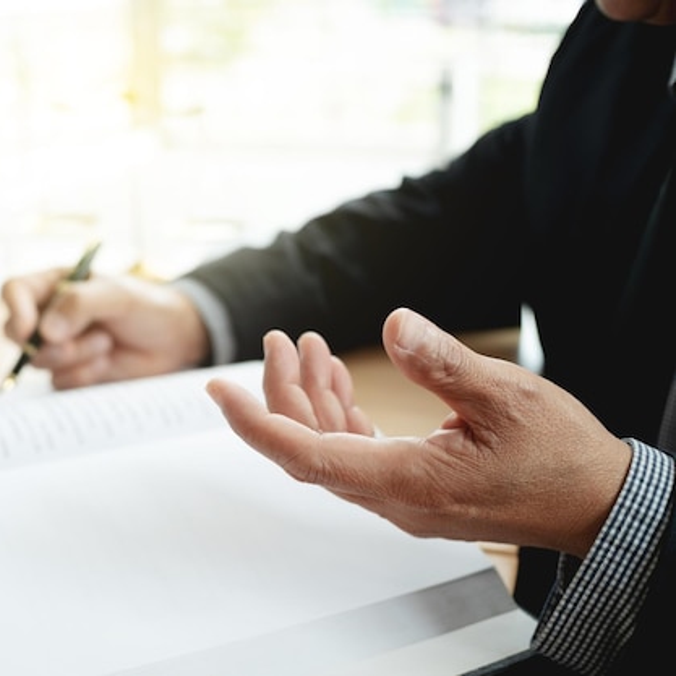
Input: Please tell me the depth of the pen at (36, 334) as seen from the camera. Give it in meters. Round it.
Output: 0.79 meters
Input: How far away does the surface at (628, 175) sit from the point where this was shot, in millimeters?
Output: 704 millimeters
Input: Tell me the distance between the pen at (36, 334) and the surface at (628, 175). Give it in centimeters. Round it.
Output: 33 centimeters
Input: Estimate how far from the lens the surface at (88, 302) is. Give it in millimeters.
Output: 798 millimeters
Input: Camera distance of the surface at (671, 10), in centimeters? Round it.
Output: 68 centimeters
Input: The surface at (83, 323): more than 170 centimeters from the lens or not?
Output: Nope
